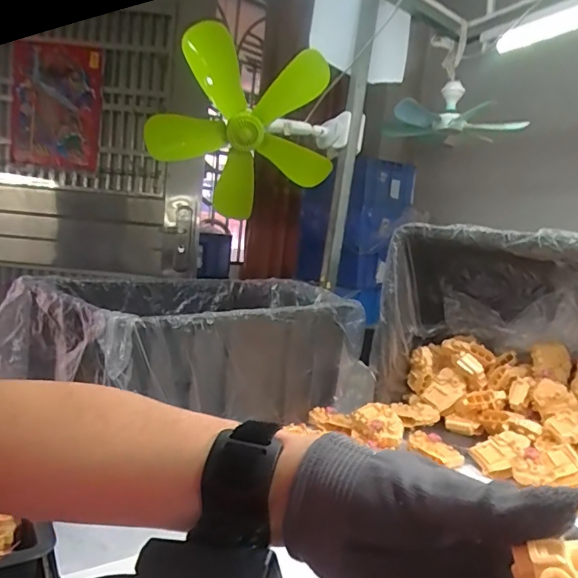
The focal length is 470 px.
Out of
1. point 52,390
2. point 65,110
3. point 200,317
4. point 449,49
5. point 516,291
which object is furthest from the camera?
point 65,110

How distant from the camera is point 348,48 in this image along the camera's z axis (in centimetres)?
115.5

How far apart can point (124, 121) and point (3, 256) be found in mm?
680

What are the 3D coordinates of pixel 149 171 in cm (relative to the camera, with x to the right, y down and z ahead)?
(-49.4, -41.6, 165.4)

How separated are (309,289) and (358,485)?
826 millimetres

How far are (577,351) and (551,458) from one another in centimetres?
29.4

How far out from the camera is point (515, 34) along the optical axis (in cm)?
113.4

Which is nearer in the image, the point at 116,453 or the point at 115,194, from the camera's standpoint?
the point at 116,453

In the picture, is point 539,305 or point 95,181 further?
point 95,181

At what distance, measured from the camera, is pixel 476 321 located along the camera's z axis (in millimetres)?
1007

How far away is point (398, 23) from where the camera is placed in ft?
3.429

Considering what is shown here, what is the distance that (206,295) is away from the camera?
3.598 feet

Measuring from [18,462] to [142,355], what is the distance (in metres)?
0.366

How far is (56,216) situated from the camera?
1.730 m

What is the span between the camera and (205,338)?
666 mm

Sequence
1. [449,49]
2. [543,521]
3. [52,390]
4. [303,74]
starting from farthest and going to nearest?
[449,49] > [303,74] > [52,390] > [543,521]

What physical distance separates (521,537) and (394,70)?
3.825 ft

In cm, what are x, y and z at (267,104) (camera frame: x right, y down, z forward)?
(-4.1, -34.9, 88.7)

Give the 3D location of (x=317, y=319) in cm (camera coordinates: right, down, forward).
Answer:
(5.1, 5.5, 85.2)

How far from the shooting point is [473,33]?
1235 mm

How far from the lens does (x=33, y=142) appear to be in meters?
1.633

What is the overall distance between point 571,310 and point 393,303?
0.354m

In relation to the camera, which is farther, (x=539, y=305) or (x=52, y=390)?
(x=539, y=305)
